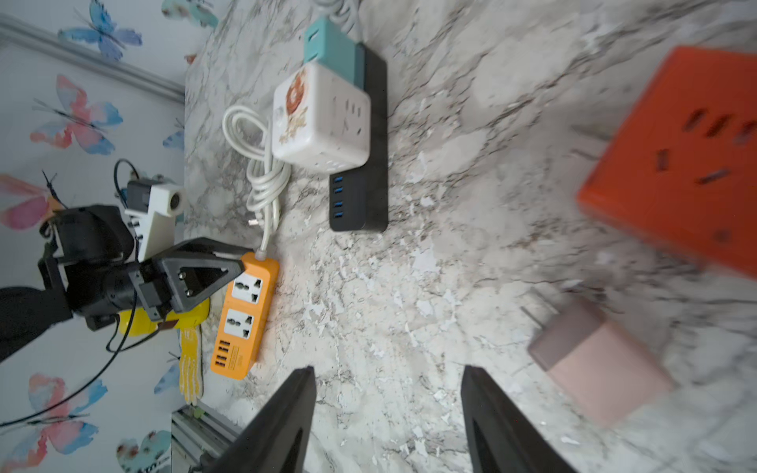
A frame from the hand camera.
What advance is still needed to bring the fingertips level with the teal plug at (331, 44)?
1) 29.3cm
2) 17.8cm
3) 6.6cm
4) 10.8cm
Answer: 2) 17.8cm
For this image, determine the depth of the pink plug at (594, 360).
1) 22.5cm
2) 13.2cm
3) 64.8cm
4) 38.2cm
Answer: 2) 13.2cm
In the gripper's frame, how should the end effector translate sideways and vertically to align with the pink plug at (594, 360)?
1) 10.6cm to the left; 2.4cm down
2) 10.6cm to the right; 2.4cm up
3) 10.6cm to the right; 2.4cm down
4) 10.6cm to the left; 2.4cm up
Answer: 3) 10.6cm to the right; 2.4cm down
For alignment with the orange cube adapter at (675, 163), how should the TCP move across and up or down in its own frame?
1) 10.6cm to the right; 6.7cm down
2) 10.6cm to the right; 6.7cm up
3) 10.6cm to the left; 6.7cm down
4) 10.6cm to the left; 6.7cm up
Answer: 2) 10.6cm to the right; 6.7cm up
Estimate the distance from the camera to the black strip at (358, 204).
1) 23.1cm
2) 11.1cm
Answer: 1) 23.1cm
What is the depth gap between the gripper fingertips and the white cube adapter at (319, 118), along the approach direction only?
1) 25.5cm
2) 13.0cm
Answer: 2) 13.0cm
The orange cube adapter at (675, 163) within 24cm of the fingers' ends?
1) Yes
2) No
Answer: 1) Yes
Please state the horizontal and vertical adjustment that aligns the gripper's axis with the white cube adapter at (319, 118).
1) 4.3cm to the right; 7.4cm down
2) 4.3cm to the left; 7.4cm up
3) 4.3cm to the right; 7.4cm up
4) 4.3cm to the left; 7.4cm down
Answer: 2) 4.3cm to the left; 7.4cm up
